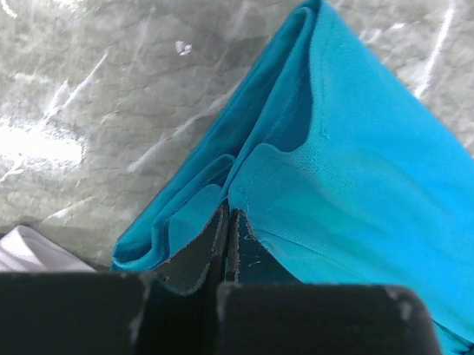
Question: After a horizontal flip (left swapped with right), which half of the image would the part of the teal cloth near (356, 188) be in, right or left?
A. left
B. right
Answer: A

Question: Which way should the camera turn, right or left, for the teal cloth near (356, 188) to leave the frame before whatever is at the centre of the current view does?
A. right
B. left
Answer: B

